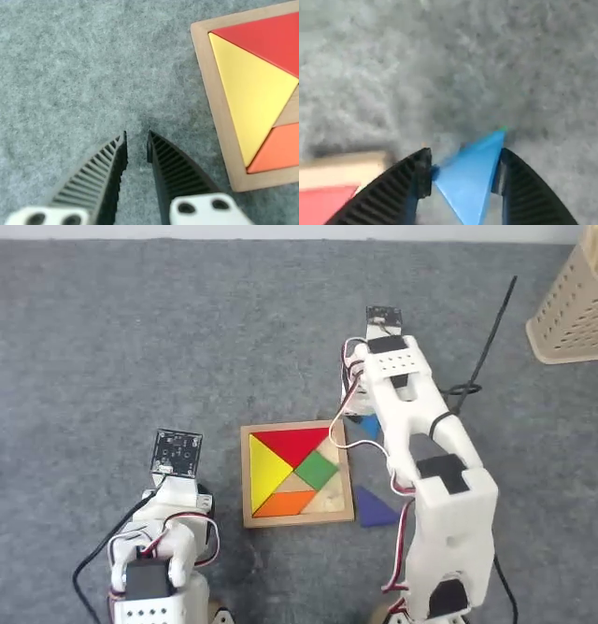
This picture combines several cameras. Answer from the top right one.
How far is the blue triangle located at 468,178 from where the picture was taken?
Around 11.7 centimetres

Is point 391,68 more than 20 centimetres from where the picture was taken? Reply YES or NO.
NO

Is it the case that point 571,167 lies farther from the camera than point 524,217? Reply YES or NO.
YES

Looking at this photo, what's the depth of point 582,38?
Around 10.8 centimetres

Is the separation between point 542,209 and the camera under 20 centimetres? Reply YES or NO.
YES

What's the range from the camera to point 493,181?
Around 11.9 centimetres

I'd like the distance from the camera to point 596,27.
Around 10.6 centimetres

